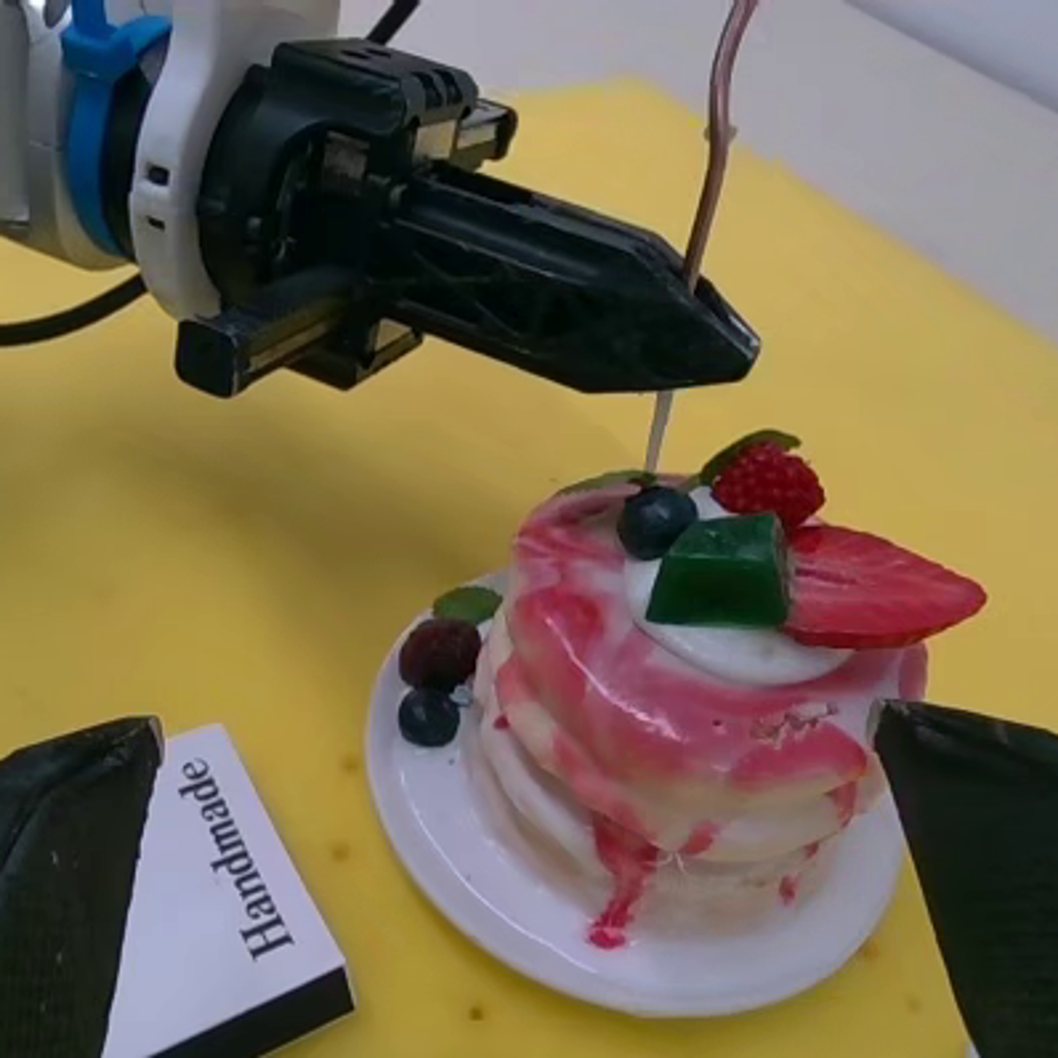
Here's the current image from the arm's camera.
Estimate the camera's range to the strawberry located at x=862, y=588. 7.0in or so.
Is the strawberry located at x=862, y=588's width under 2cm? No.
